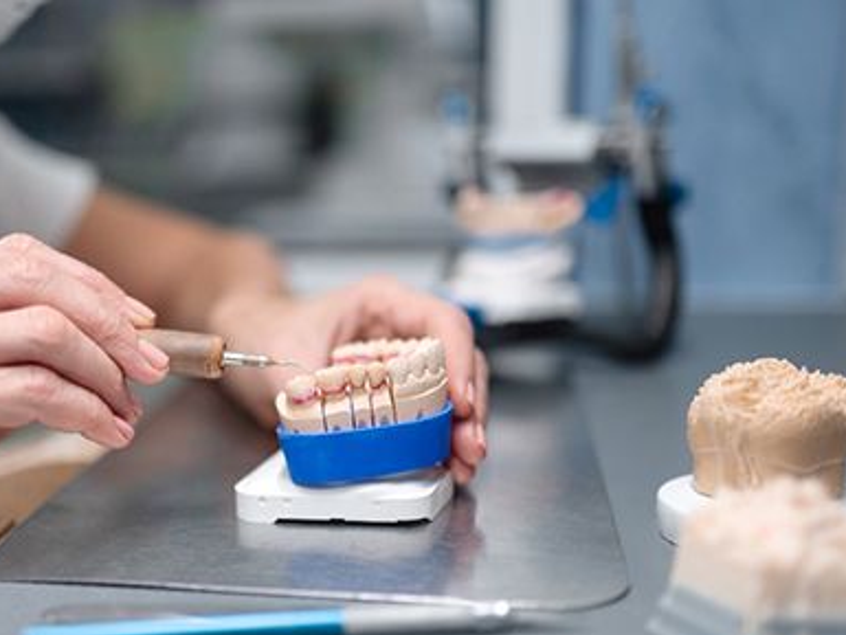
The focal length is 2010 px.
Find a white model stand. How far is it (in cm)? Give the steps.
Location: (343, 499)
Edge pixels: (234, 495), (449, 499)
Apparent size = √((449 − 234)² + (499 − 495)²) = 215 px
Actual size ≈ 7.1 cm
Distance = focal length × actual size / apparent size = 2010 × 7.1 / 215 = 66.4 cm
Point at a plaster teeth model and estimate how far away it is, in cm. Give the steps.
Location: (368, 387)
Edge pixels: (277, 411), (444, 365)
Apparent size = √((444 − 277)² + (411 − 365)²) = 173 px
Actual size ≈ 5.7 cm
Distance = focal length × actual size / apparent size = 2010 × 5.7 / 173 = 66.2 cm
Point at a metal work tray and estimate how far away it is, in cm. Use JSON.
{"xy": [438, 559], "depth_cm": 62.6}
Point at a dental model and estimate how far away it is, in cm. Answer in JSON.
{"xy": [772, 427], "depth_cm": 60.0}
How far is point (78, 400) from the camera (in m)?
0.651
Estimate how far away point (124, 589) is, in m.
0.617
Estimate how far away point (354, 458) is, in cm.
66.0
